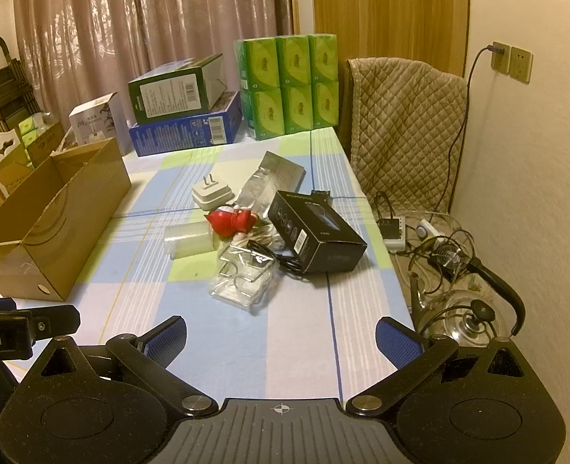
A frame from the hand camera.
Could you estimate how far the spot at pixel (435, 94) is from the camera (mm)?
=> Somewhere near 723mm.
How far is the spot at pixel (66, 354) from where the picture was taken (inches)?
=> Around 2.5in.
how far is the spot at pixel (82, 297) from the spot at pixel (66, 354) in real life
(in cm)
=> About 38.3cm.
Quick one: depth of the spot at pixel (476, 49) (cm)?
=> Maybe 61.0cm.
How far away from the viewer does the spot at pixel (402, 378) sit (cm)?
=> It's about 6.3cm away.
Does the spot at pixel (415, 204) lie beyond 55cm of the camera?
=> yes
